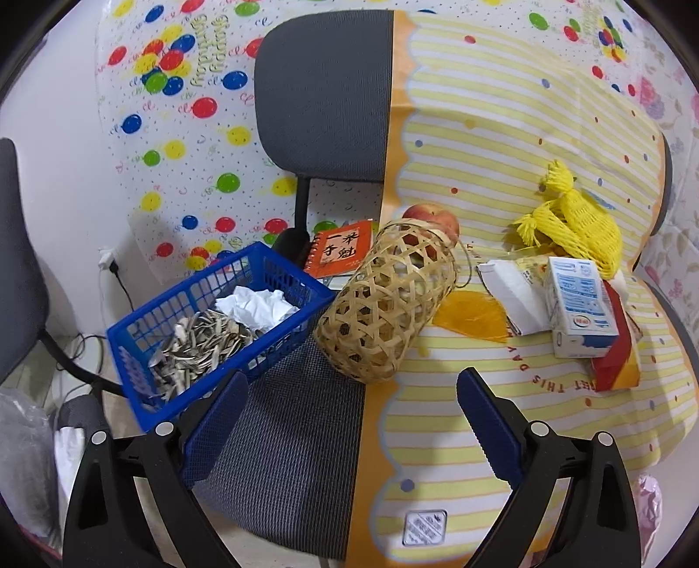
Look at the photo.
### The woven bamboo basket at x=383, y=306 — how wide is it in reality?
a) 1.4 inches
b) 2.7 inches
b

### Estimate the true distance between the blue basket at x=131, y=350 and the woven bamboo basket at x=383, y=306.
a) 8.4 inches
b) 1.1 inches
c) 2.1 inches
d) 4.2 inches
a

